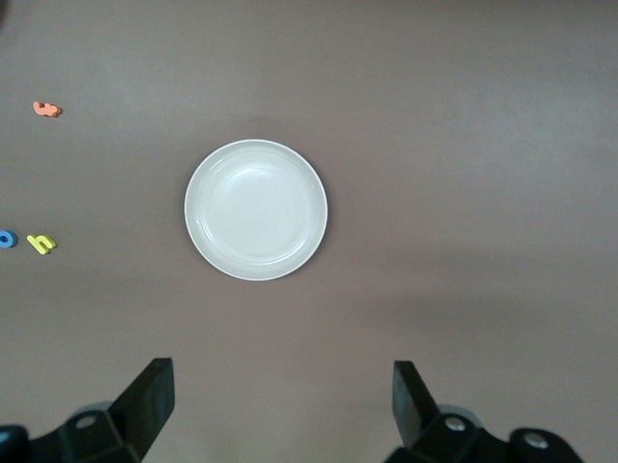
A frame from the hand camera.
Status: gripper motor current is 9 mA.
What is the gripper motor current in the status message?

The gripper motor current is 9 mA.

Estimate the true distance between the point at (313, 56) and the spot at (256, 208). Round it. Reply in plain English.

Measured point to point, the point at (313, 56) and the spot at (256, 208) are 22 cm apart.

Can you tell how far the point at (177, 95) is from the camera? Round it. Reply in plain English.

The camera is separated from the point at (177, 95) by 51 cm.

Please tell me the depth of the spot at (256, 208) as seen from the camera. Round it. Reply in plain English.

The estimated depth of the spot at (256, 208) from the camera is 54 cm.

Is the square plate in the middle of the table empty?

The plate is empty, but it is round, not square.

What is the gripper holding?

Nothing

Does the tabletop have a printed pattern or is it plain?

Plain

